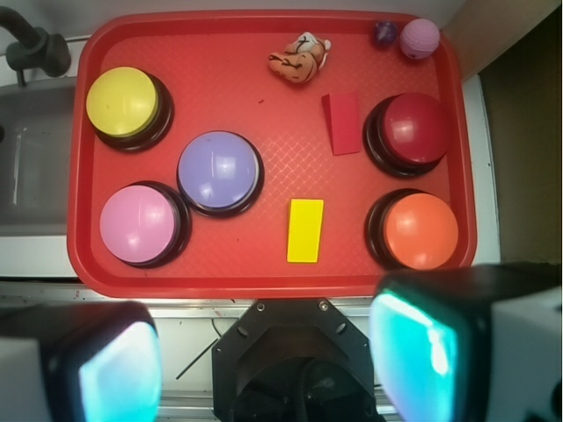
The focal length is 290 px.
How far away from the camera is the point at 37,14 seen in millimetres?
269

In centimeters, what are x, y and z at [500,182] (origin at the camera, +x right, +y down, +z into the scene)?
(25.9, -3.7, 30.6)

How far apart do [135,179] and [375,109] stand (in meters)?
0.26

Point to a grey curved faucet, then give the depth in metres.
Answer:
[34,47], 0.270 metres

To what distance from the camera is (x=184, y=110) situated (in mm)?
300

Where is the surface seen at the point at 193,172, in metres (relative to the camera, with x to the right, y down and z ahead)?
(-0.067, -0.038, 0.261)

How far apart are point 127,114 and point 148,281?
16.2 cm

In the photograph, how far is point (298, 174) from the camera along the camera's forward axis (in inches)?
11.67

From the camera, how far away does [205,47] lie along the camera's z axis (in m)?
0.31

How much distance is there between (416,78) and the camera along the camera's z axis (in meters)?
0.31

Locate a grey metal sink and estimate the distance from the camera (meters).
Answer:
[34,168], 0.302 meters

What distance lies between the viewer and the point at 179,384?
0.941ft

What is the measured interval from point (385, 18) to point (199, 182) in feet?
0.88

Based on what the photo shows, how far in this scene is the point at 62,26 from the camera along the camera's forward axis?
292mm

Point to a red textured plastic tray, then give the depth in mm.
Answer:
(264,273), 289 mm

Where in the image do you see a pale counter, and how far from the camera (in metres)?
[34,258], 0.292 metres

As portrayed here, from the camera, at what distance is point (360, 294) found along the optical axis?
278 mm

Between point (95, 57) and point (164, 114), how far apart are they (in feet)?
0.35
